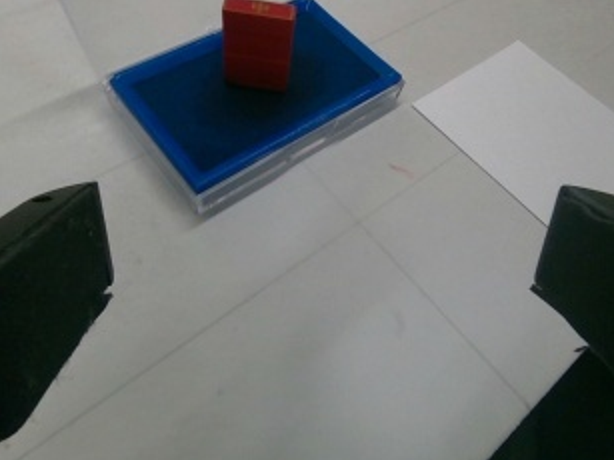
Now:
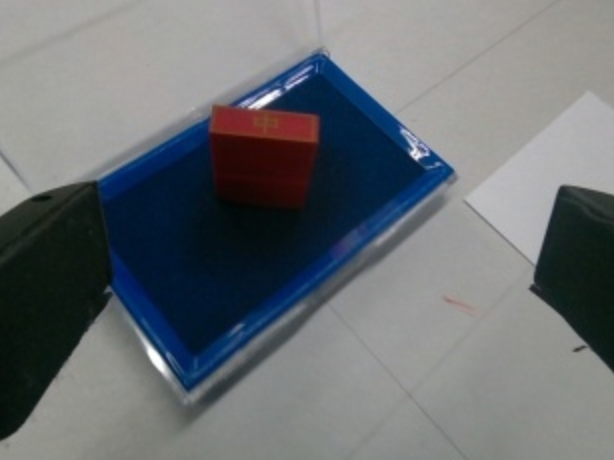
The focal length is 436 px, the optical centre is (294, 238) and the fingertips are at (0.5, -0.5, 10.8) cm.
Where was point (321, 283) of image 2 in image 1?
[296, 138]
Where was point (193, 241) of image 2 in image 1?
[205, 105]
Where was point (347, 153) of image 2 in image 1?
[322, 60]
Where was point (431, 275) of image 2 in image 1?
[382, 150]
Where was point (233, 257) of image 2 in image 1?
[233, 117]
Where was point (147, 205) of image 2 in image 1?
[173, 82]
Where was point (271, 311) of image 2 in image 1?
[259, 149]
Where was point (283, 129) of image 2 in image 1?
[271, 11]
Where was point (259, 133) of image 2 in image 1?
[255, 12]
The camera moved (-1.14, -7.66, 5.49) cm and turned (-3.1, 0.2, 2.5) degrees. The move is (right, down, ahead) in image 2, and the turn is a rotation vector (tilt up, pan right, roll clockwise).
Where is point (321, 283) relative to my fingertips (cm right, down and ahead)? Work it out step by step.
Same point in image 1: (296, 138)
Lens distortion: small
With the camera's turn undone = (296, 138) rotated by (3.1, -0.2, -2.5) degrees = (290, 113)
Parallax in y = 113 - 283 = -170 px
Pixels from centre = 113 - 238 = -125 px
Depth = (focal length · move down - pixels from centre · move ahead) / parallax = (436 · (-7.66) - (-125) · 5.49) / (-170) = (-3339.76 - (-686.25)) / (-170) = -2653.51 / (-170) = 15.6 cm
Right of the camera = (x - centre x) · depth / focal length = (321 - 294) · 15.6 / 436 = 1.0 cm
Down from the camera = (y - centre y) · depth / focal length = (283 - 238) · 15.6 / 436 = 1.6 cm
From the fingertips = (right, down, depth) - fingertips = (1.0, 1.6, 15.6) - (0.5, -0.5, 10.8) = (0.5, 2.1, 4.8) cm
Would closing now pinch that exact spot? no
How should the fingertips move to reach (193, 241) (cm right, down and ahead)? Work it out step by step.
Same point in image 1: (205, 105)
Lens distortion: small
With the camera's turn undone = (205, 105) rotated by (3.1, -0.2, -2.5) degrees = (195, 83)
Parallax in y = 83 - 241 = -158 px
Pixels from centre = 83 - 238 = -155 px
Depth = (focal length · move down - pixels from centre · move ahead) / parallax = (436 · (-7.66) - (-155) · 5.49) / (-158) = (-3339.76 - (-850.95)) / (-158) = -2488.81 / (-158) = 15.8 cm
Right of the camera = (x - centre x) · depth / focal length = (193 - 294) · 15.8 / 436 = -3.7 cm
Down from the camera = (y - centre y) · depth / focal length = (241 - 238) · 15.8 / 436 = 0.1 cm
From the fingertips = (right, down, depth) - fingertips = (-3.7, 0.1, 15.8) - (0.5, -0.5, 10.8) = (-4.2, 0.6, 5.0) cm
Would closing now pinch that exact spot? no
